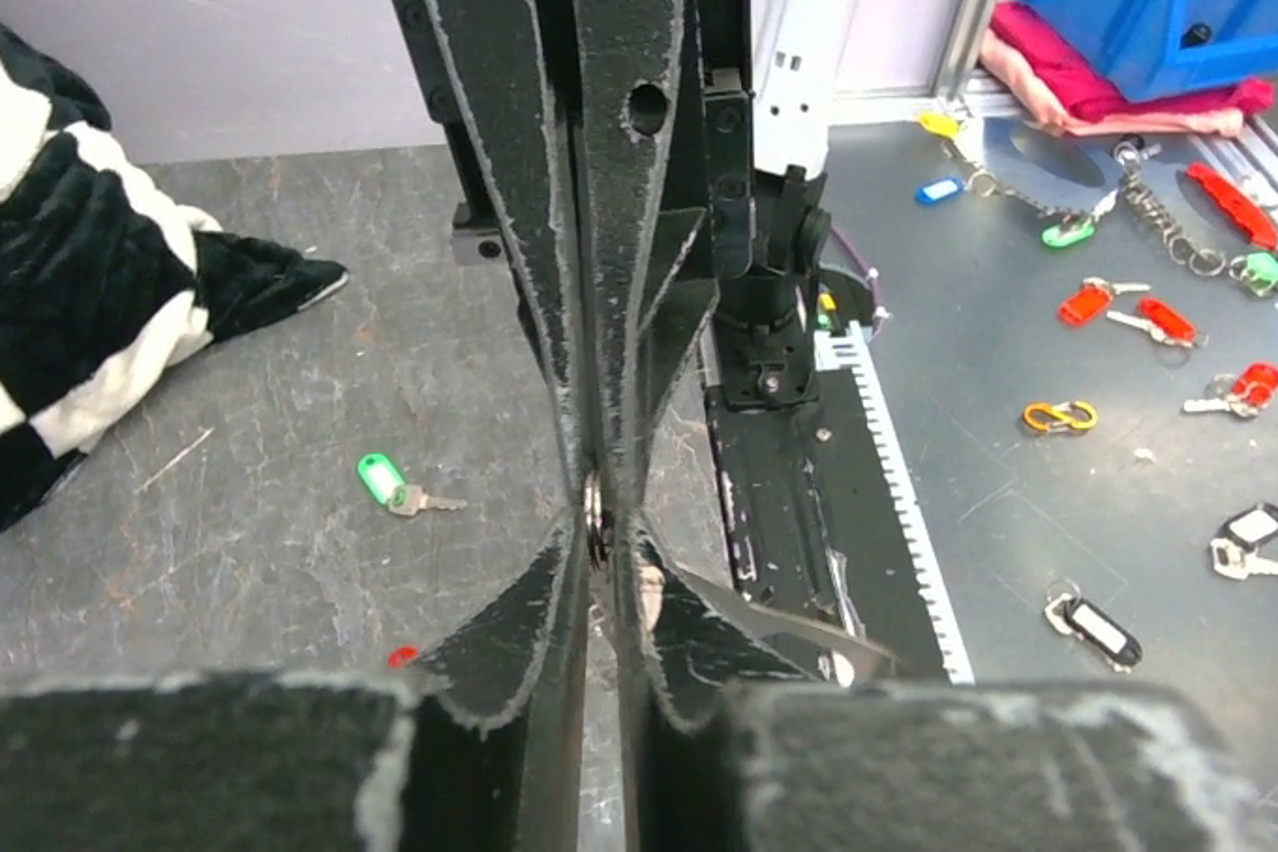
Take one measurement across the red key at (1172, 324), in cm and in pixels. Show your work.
True size: about 5.0 cm
Edges: (1142, 298), (1193, 342)
Size in pixels = sqrt((1193 - 1142)^2 + (342 - 298)^2) = 67 px
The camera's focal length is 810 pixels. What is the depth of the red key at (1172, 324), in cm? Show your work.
Distance from the camera = focal length * true size / size in pixels = 810 * 5.0 / 67 = 60.4 cm
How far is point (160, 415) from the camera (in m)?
0.611
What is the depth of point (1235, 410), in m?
0.579
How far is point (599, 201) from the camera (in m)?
0.152
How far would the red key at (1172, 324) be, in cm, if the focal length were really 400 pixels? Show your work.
Distance from the camera = focal length * true size / size in pixels = 400 * 5.0 / 67 = 29.9 cm
